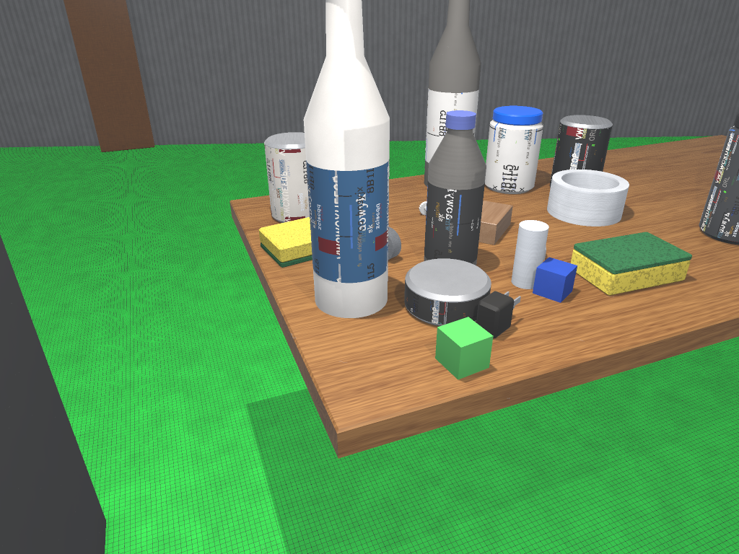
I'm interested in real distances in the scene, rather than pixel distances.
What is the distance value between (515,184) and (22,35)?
342.2 cm

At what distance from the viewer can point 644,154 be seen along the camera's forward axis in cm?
102.3

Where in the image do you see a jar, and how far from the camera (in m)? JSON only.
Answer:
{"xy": [513, 148], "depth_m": 0.797}

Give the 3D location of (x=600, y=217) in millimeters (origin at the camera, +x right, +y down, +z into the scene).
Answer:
(310, -80, 717)

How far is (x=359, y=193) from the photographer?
18.40 inches

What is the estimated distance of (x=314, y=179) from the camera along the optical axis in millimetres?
474

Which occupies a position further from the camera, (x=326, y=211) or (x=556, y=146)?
(x=556, y=146)

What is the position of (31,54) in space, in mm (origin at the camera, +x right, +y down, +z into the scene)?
(-1988, -1309, 3138)

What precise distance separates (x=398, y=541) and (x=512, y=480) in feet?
0.911

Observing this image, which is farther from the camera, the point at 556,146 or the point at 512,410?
the point at 512,410

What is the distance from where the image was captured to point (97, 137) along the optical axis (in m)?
3.384

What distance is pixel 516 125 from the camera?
2.577 feet

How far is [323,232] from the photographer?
492 mm

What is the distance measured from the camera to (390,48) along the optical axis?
3.204m

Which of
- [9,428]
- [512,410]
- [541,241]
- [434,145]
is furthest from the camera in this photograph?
[512,410]

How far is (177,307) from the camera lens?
5.563 ft

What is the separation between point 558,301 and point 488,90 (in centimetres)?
308.6

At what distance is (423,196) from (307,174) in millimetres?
373
